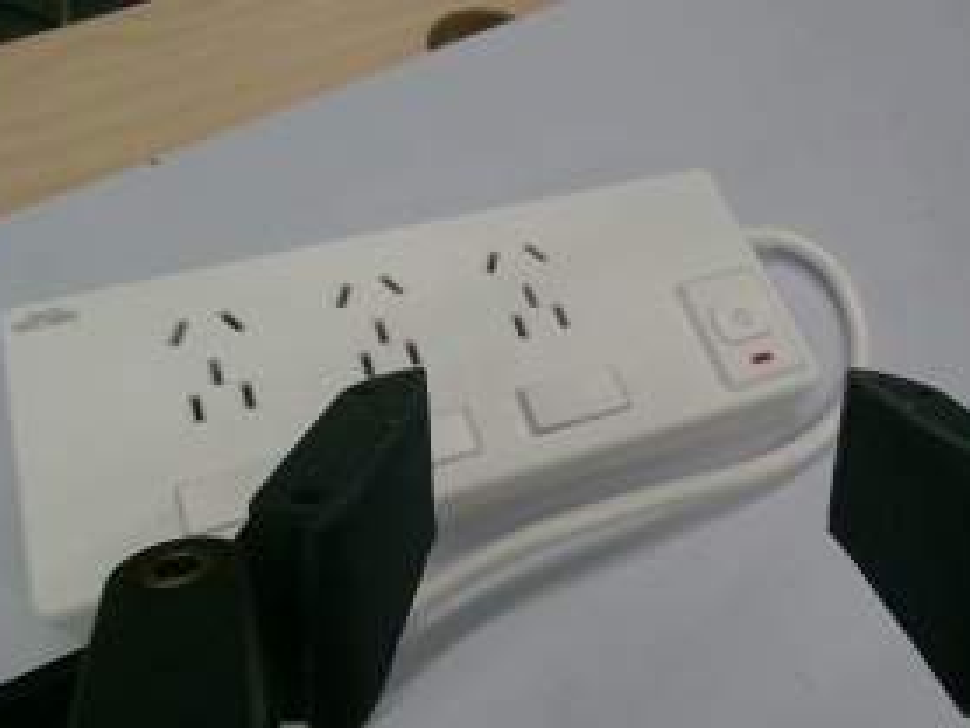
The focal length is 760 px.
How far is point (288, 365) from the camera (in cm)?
20.1
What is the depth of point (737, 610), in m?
0.217
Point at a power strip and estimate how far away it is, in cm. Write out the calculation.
Pixel: (583, 306)
Endpoints: (20, 477), (761, 268)
Span in pixels = sqrt((761 - 20)^2 + (477 - 268)^2) = 770 px
Physical span ≈ 20.8 cm
Distance = focal length * physical span / span in pixels = 760 * 20.8 / 770 = 20.5 cm
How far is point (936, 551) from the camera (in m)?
0.086
